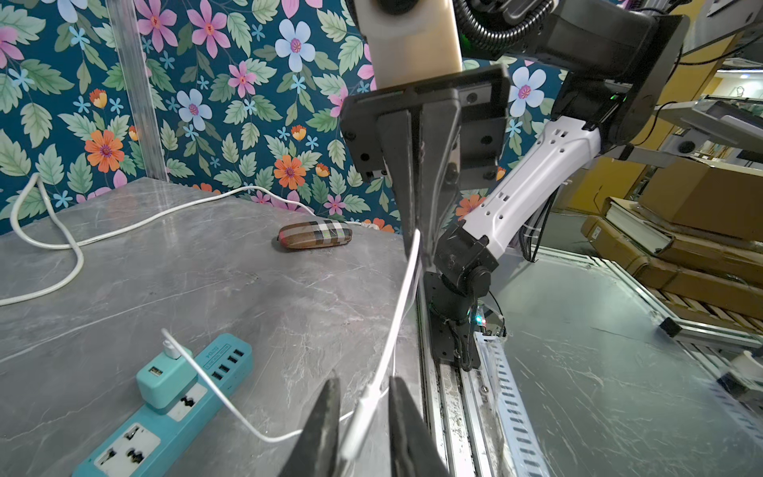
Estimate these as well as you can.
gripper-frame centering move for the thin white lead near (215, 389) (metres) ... left: 0.161 / down: 0.170
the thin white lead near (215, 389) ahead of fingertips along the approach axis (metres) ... 0.122
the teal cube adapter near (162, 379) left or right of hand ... left
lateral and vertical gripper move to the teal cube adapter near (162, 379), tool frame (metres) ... left: 0.186 / down: 0.126
